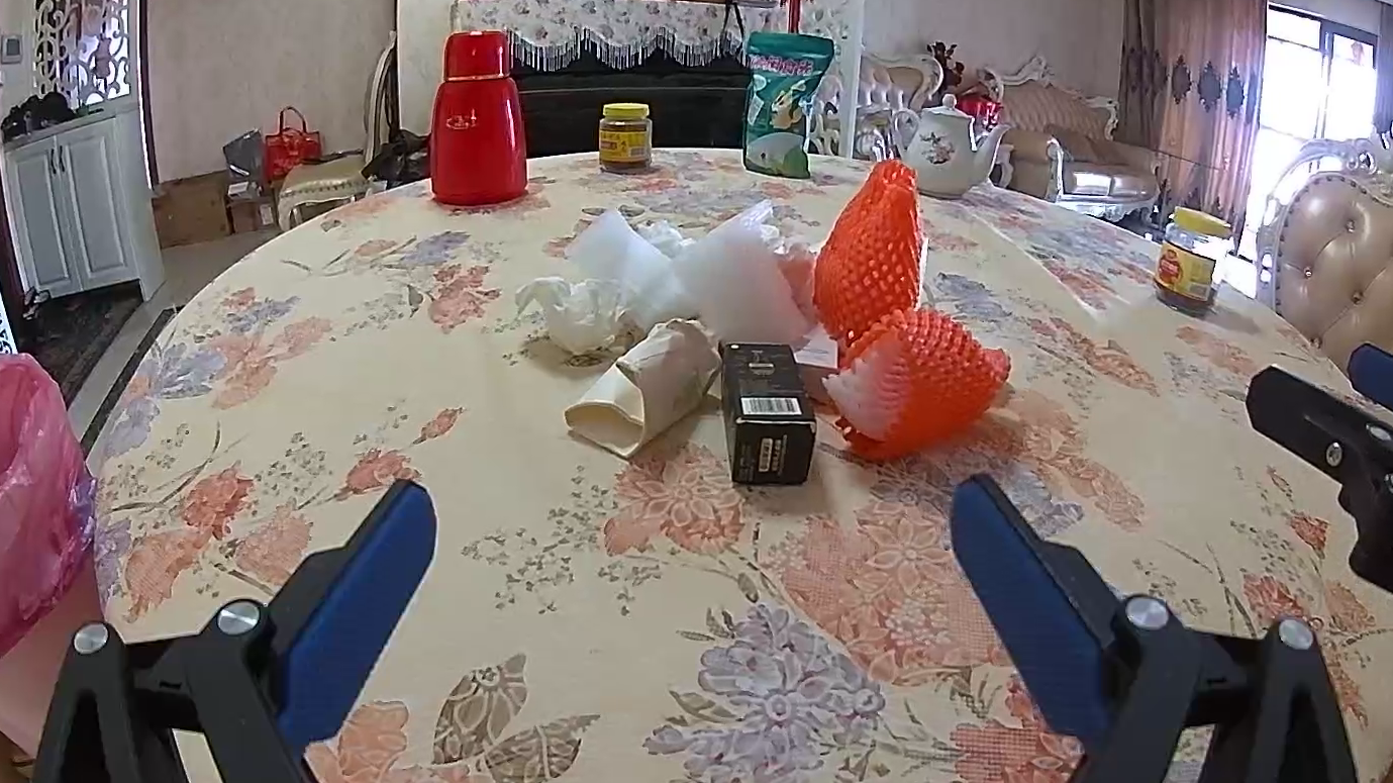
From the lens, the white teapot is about 91.4 centimeters away.
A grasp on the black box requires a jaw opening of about 4.3 centimeters.
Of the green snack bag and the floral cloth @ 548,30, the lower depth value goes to the green snack bag.
